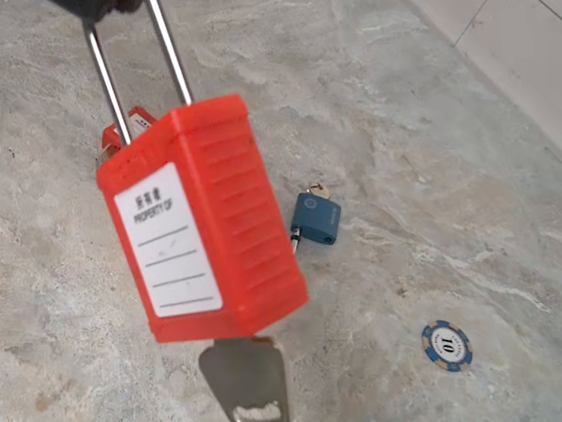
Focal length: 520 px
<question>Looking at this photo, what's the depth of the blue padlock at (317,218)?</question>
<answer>45.4 cm</answer>
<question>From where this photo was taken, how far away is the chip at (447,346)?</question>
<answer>43.9 cm</answer>
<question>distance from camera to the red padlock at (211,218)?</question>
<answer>10.2 cm</answer>
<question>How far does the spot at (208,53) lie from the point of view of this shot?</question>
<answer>55.6 cm</answer>
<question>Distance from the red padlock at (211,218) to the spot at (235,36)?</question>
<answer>51.6 cm</answer>
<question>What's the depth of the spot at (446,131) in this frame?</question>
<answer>60.3 cm</answer>
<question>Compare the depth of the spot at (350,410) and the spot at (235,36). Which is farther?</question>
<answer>the spot at (235,36)</answer>
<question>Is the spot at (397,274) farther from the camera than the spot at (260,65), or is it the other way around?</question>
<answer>the spot at (260,65)</answer>
